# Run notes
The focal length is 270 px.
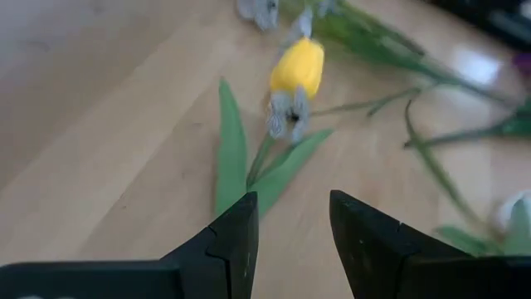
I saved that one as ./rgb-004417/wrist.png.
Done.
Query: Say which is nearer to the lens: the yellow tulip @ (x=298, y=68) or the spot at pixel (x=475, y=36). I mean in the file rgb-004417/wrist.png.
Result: yellow tulip @ (x=298, y=68)
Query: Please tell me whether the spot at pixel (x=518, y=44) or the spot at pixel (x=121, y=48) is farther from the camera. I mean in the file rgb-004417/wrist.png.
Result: spot at pixel (x=518, y=44)
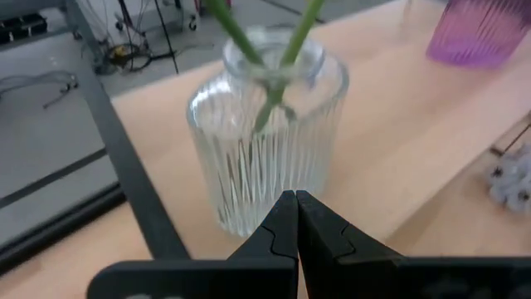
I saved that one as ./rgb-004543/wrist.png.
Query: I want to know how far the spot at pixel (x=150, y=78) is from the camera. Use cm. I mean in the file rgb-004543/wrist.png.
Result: 199.4
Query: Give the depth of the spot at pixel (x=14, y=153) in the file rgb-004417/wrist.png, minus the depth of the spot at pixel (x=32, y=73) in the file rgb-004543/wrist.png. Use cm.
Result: -196.0
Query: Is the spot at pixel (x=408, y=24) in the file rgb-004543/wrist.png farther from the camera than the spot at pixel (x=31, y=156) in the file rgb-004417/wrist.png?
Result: yep
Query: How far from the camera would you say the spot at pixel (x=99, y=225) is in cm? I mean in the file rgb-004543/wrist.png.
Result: 29.5
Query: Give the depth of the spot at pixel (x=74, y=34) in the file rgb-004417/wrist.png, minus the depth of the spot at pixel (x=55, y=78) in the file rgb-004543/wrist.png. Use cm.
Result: -187.1
